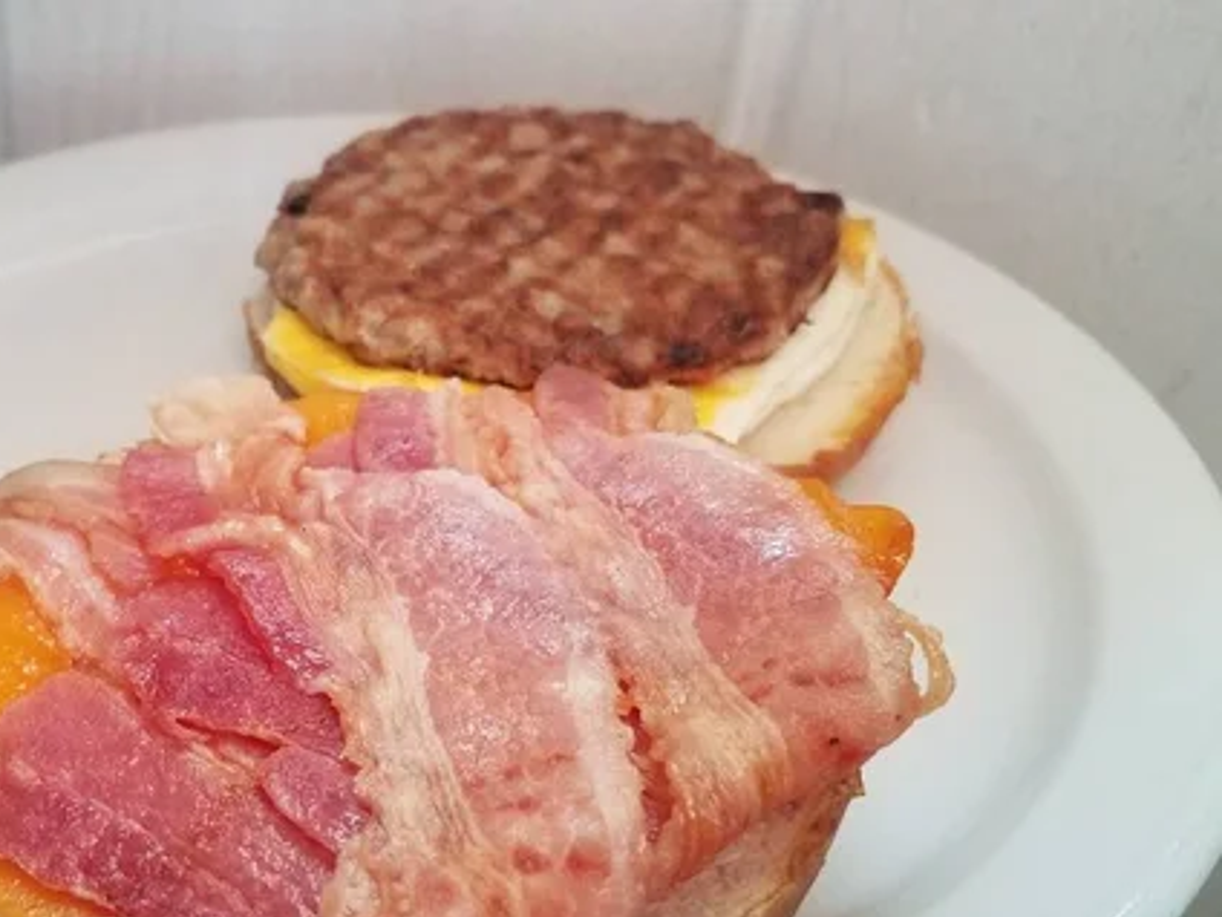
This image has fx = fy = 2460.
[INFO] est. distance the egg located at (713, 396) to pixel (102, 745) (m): 0.13
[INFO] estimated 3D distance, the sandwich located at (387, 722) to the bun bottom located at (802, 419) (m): 0.12
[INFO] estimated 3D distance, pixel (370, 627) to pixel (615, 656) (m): 0.03
